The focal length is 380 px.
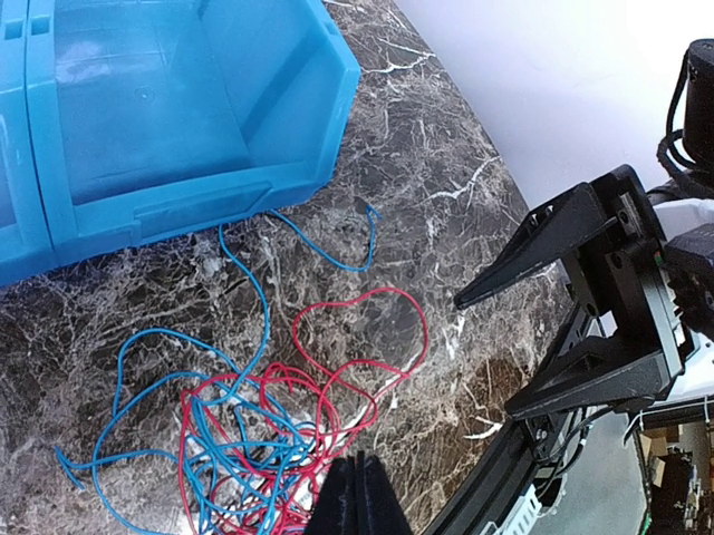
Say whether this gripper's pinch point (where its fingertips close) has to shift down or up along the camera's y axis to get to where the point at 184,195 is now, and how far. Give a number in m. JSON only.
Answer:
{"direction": "up", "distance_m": 0.088}

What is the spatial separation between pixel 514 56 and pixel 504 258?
45.6cm

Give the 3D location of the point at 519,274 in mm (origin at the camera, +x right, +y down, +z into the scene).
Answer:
(75, 2, 156)

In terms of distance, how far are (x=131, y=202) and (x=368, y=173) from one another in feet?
0.70

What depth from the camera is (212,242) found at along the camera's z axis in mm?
224

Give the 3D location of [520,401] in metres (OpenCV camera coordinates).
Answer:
(0.084, 0.065, 0.166)

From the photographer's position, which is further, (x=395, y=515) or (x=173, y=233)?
(x=173, y=233)

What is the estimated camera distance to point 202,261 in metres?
0.22

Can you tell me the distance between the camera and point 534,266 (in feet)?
0.50

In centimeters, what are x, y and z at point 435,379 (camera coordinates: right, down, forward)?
(7.0, 8.8, 29.2)

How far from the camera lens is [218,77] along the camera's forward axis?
25.6 centimetres

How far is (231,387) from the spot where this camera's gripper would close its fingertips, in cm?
13.1

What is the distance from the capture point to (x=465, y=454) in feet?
0.94

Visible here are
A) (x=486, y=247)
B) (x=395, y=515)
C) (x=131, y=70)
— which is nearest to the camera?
(x=395, y=515)

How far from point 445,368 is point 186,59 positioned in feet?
1.06

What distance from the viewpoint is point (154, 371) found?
0.18 metres

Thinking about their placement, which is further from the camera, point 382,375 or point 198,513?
point 382,375

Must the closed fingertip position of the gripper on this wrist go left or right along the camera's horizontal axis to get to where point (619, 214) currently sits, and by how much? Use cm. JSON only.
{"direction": "right", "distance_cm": 12.2}

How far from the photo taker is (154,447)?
0.17 m

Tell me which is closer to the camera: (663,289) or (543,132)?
(663,289)

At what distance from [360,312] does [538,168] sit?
418 mm

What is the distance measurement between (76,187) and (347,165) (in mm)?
206

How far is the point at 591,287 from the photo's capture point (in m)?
0.18

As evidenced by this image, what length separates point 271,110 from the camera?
0.727 ft

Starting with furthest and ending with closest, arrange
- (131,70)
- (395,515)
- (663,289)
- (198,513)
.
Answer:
1. (131,70)
2. (198,513)
3. (663,289)
4. (395,515)

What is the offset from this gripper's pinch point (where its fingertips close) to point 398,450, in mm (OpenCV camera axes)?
(34, 76, 160)

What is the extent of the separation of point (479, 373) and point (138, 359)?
0.28m
